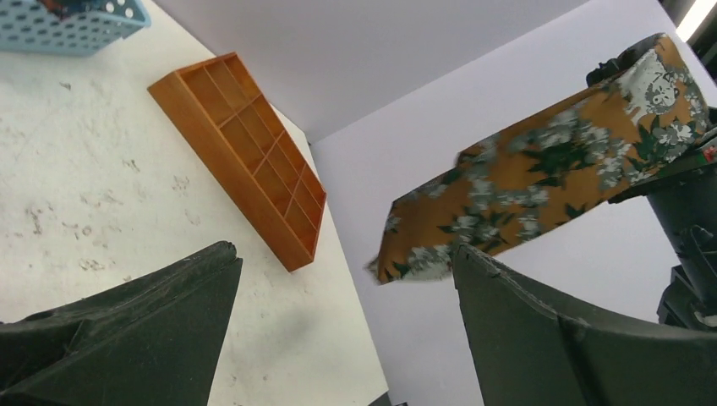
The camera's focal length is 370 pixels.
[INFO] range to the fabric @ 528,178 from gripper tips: 0.13 m.
